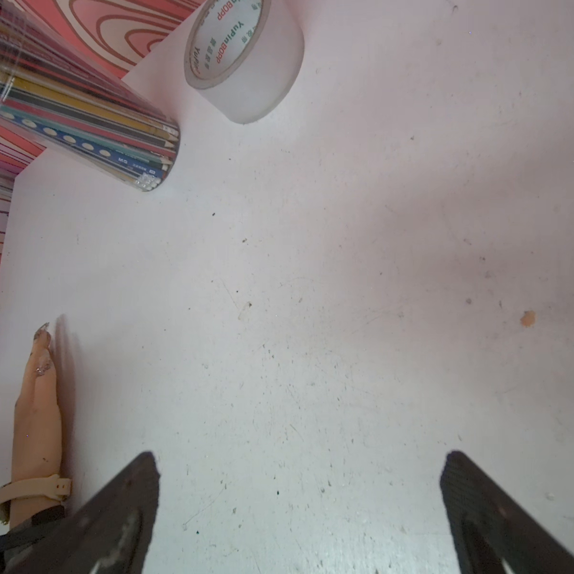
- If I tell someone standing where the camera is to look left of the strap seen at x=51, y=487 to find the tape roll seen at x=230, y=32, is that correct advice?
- no
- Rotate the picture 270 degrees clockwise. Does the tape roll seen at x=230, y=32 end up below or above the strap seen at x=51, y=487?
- above
